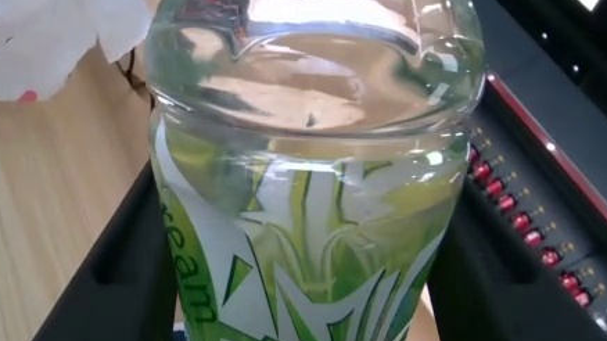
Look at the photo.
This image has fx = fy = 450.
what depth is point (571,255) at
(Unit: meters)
Roughly 1.678 meters from the viewpoint.
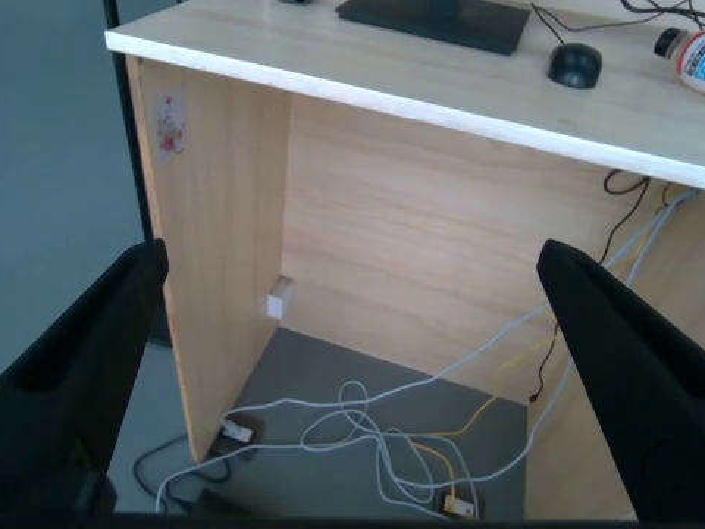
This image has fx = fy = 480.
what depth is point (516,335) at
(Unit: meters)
Roughly 1.150 meters from the viewpoint.
